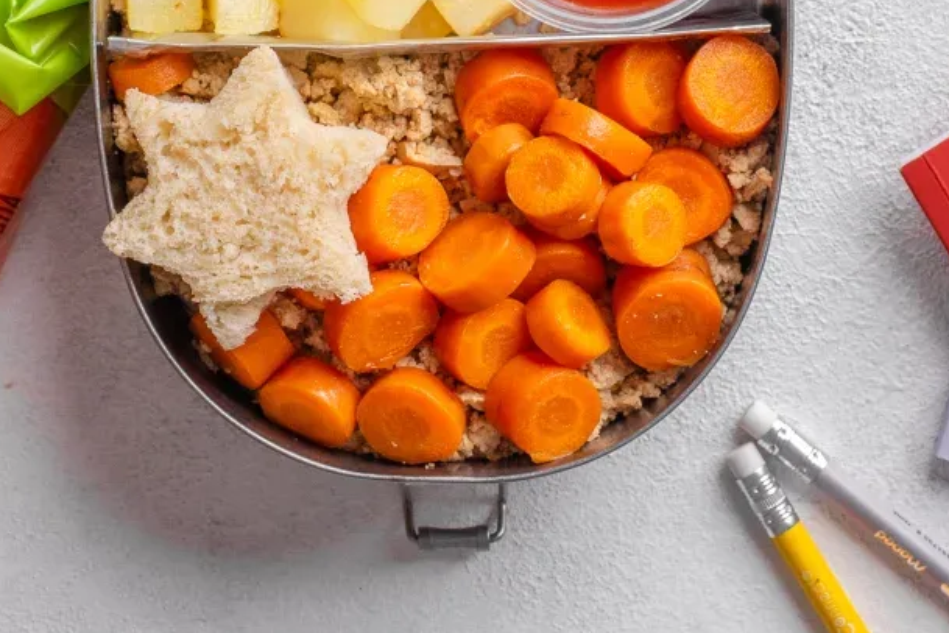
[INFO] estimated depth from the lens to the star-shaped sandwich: 37.1 centimetres
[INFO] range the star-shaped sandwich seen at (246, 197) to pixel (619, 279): 7.5 centimetres
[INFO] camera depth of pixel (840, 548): 43.3 centimetres
